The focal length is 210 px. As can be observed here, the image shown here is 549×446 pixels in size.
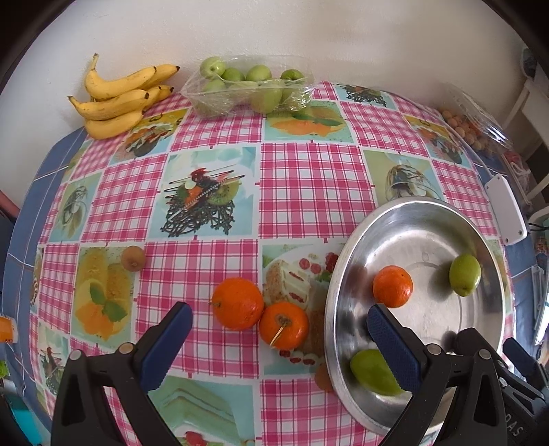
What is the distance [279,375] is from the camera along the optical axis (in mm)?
149

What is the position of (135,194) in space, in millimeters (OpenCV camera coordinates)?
(-177, -59, 213)

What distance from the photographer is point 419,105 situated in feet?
0.95

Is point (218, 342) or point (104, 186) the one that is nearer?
point (218, 342)

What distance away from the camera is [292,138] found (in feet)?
0.78

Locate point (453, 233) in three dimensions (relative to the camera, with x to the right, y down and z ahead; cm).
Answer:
(20.0, -1.0, 17.9)

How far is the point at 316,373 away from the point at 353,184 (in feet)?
0.62

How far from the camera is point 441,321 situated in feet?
0.52

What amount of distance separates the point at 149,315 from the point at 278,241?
0.474ft

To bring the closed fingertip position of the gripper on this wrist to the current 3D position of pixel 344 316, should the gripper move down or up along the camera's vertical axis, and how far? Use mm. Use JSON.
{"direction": "down", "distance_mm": 24}

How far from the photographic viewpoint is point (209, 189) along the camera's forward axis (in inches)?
8.40

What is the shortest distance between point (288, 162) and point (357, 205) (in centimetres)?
8.9

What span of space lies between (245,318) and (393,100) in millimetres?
438

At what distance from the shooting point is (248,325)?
14.1cm

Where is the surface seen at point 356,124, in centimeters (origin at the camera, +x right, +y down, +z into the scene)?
(11.2, -16.8, 25.3)

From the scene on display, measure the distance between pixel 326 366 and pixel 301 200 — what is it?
0.499ft

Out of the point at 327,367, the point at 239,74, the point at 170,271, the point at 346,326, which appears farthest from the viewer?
the point at 239,74

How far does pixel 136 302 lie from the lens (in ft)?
0.55

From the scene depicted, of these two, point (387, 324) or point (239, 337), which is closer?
point (387, 324)

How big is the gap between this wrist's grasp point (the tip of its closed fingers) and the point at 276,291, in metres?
0.05

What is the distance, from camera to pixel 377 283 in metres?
0.16

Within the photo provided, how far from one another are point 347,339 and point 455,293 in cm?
14.5

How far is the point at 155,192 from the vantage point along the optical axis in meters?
0.21

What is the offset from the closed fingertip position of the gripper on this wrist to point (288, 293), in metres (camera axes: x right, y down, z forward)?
(0.009, 0.009, 0.044)

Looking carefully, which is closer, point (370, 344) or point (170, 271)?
point (370, 344)

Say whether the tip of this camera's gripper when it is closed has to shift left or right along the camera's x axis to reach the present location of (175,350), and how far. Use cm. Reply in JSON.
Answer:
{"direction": "left", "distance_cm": 4.8}

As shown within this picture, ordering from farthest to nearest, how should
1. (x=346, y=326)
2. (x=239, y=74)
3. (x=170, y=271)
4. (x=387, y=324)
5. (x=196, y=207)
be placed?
(x=239, y=74)
(x=196, y=207)
(x=170, y=271)
(x=346, y=326)
(x=387, y=324)
